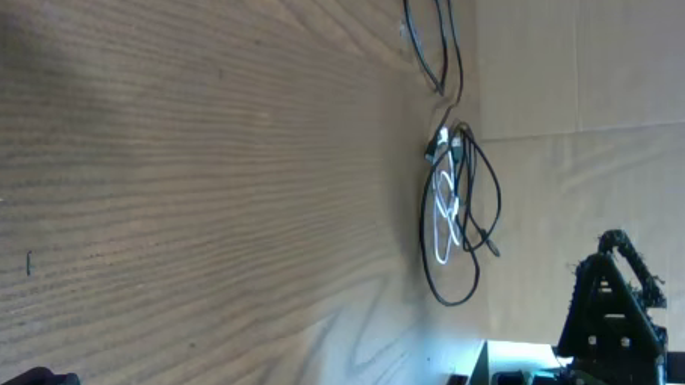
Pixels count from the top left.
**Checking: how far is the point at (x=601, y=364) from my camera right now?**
Approx. 0.361 meters.

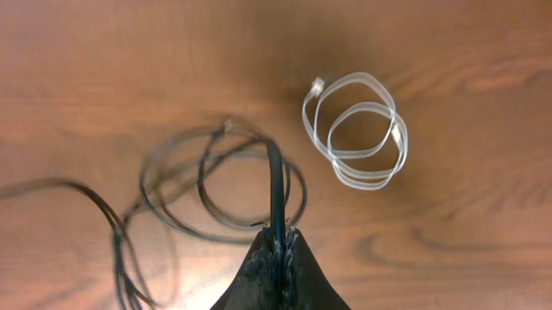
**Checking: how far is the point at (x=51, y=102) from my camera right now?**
Approx. 0.364 meters.

